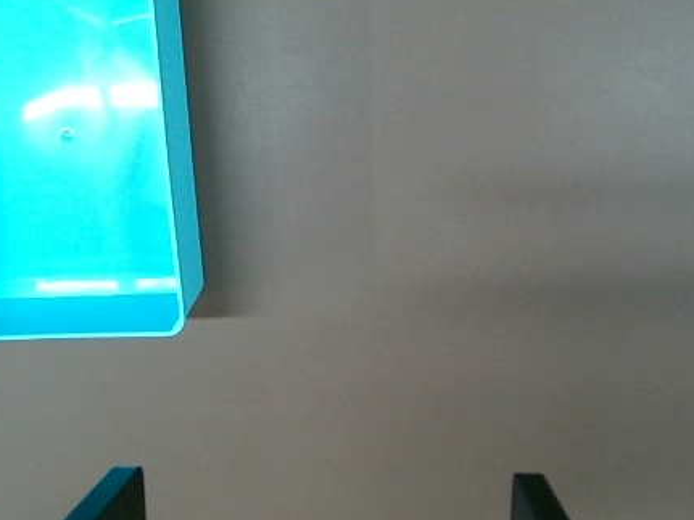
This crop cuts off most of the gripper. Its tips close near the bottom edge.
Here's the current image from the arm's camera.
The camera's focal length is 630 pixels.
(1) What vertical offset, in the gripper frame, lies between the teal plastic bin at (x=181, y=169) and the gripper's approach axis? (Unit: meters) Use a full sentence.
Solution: In gripper coordinates, the vertical delta from the gripper's pointing axis to the teal plastic bin at (x=181, y=169) is 0.117 m up.
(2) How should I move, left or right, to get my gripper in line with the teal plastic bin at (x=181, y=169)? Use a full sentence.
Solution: Relative to the end effector, the teal plastic bin at (x=181, y=169) falls on the left.
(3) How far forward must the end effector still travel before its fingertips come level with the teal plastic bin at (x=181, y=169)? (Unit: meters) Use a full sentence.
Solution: In the gripper's forward direction, the gap from the tips to the teal plastic bin at (x=181, y=169) measures 0.375 m.
